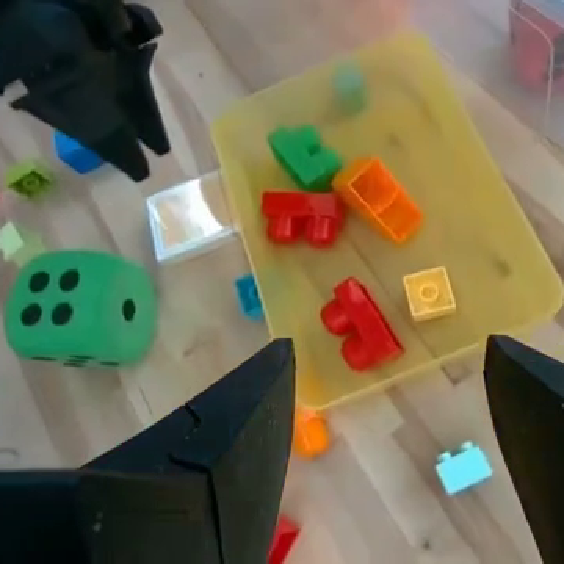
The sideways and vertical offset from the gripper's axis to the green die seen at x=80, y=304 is 202 mm left and 88 mm down.
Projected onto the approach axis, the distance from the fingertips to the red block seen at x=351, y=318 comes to 241 mm.
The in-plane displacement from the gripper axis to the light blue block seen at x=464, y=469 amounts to 61 mm right and 171 mm down.
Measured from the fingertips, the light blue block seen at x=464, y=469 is 245 mm away.
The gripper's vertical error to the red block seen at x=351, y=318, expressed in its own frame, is 101 mm down.
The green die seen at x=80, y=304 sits 323 mm from the gripper's fingertips.
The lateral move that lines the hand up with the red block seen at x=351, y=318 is 10 mm left.
